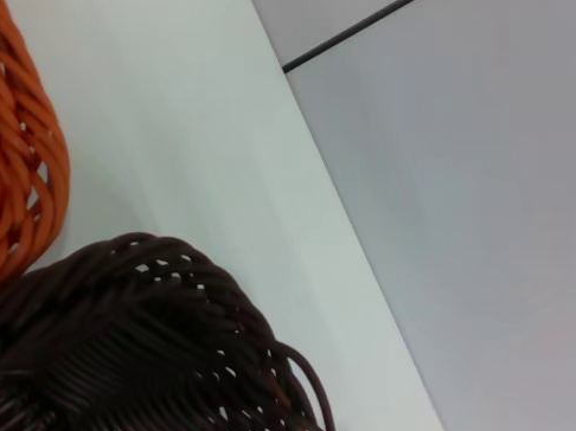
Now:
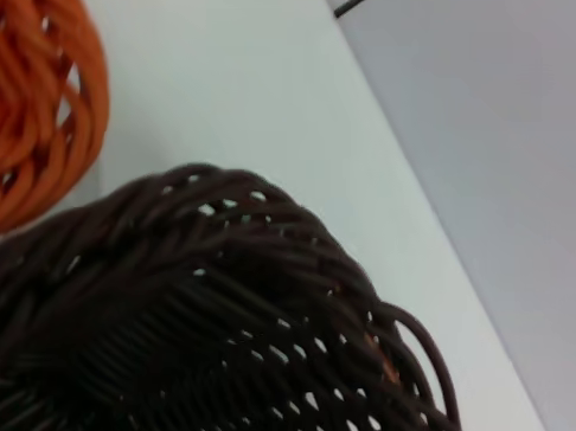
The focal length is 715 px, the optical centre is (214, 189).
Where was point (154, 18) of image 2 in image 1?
[121, 75]
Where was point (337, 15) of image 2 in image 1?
[284, 71]
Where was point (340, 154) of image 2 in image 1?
[280, 195]
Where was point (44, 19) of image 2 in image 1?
[22, 123]
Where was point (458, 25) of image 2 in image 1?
[383, 91]
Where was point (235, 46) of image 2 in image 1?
[191, 100]
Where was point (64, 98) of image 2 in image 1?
[34, 188]
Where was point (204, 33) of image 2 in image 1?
[164, 88]
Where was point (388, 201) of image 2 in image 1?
[320, 237]
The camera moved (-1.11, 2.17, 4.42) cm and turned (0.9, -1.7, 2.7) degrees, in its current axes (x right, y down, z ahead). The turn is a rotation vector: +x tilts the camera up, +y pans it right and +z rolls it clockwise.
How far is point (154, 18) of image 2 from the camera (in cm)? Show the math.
Same point in image 1: (121, 75)
Lens distortion: small
With the camera's turn undone = (121, 75) rotated by (-0.9, 1.7, -2.7) degrees = (138, 91)
Parallax in y = 91 − 18 = 73 px
Pixels from centre = 91 − 189 = -98 px
Depth = (focal length × move down − pixels from centre × move ahead) / parallax = (715 × 2.17 − (-98) × 4.42) / 73 = (1551.55 − (-433.16)) / 73 = 1984.71 / 73 = 27.2 cm
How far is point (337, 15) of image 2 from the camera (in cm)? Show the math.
Same point in image 1: (284, 71)
Lens distortion: small
With the camera's turn undone = (284, 71) rotated by (-0.9, 1.7, -2.7) degrees = (300, 78)
Parallax in y = 78 − 15 = 63 px
Pixels from centre = 78 − 189 = -111 px
Depth = (focal length × move down − pixels from centre × move ahead) / parallax = (715 × 2.17 − (-111) × 4.42) / 63 = (1551.55 − (-490.62)) / 63 = 2042.17 / 63 = 32.4 cm
